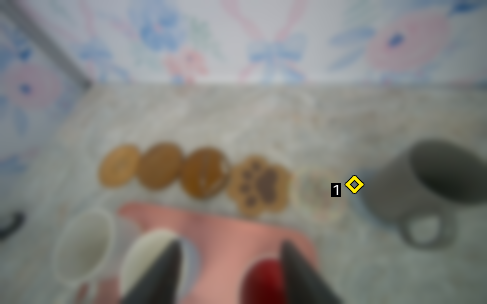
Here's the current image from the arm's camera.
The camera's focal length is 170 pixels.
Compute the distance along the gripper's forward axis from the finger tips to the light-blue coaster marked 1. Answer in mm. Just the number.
200
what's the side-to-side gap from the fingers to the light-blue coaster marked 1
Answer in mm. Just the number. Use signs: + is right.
227
